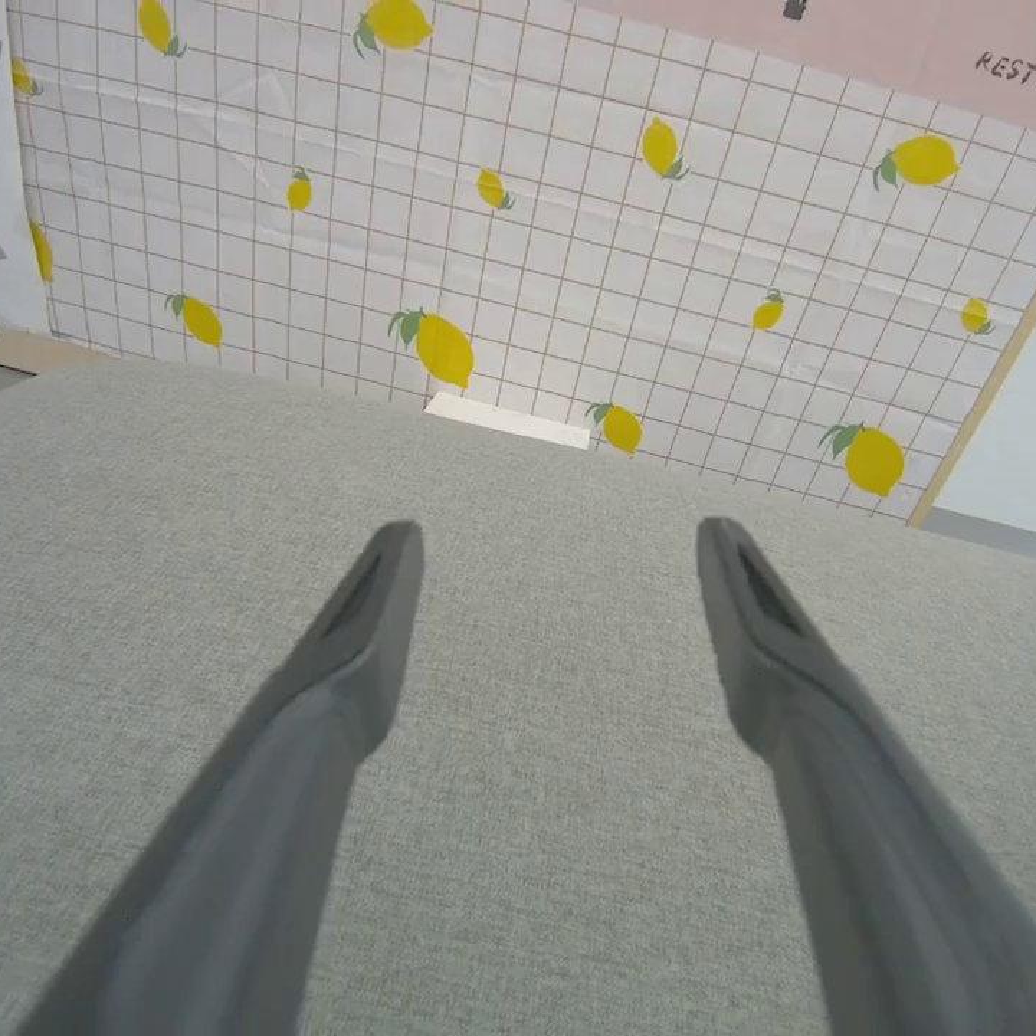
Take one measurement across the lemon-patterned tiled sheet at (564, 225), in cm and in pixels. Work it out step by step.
Actual size ≈ 121.7 cm
Edges: (22, 111), (1016, 321)
Size in the image = √((1016 − 22)² + (321 − 111)²) = 1016 px
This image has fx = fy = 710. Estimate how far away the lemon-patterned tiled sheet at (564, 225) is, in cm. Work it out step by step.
Distance = focal length × actual size ÷ size in the image = 710 × 121.7 ÷ 1016 = 85.0 cm
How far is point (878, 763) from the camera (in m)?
0.066
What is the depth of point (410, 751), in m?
0.220
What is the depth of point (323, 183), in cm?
83.7
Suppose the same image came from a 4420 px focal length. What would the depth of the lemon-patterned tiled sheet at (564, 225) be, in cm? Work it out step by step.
Distance = focal length × actual size ÷ size in the image = 4420 × 121.7 ÷ 1016 = 529.4 cm
